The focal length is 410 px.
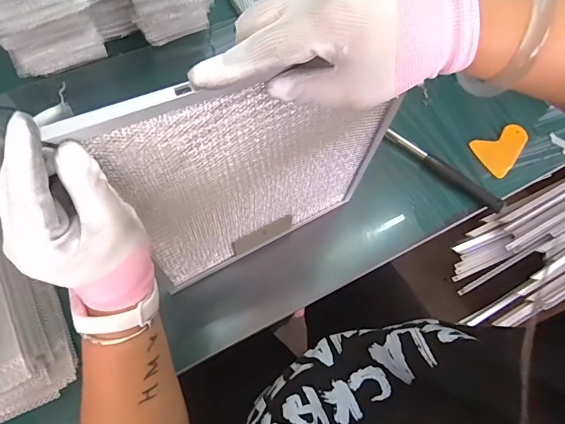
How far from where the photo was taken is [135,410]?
33.2 centimetres

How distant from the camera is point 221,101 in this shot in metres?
0.277

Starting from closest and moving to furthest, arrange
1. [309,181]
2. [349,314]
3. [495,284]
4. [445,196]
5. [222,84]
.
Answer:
[222,84] → [309,181] → [445,196] → [349,314] → [495,284]

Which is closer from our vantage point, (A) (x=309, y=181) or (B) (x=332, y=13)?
(B) (x=332, y=13)

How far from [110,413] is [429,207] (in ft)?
1.690

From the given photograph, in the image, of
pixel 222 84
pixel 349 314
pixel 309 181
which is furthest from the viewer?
pixel 349 314

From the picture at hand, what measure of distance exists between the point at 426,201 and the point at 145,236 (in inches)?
18.99

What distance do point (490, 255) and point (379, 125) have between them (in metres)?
0.490

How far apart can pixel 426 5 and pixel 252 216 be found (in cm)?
31.5

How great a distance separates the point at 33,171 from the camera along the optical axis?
0.750ft

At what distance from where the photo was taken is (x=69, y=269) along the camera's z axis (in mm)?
257

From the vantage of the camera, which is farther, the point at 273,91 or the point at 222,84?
the point at 273,91

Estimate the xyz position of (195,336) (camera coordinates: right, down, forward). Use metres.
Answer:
(-0.157, 0.224, 0.751)

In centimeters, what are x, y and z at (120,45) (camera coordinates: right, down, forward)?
(-26.7, -27.4, 68.3)

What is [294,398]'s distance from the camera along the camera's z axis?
31.1cm

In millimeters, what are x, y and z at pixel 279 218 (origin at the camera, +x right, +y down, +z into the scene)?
(-4, 8, 538)

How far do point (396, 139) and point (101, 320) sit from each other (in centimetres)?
49.7

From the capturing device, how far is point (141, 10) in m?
0.559

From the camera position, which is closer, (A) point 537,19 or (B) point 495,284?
(A) point 537,19

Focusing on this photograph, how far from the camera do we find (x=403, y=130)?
1.036 metres

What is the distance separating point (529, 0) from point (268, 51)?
5.99 inches

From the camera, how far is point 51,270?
25.3 centimetres

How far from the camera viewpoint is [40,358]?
425 mm
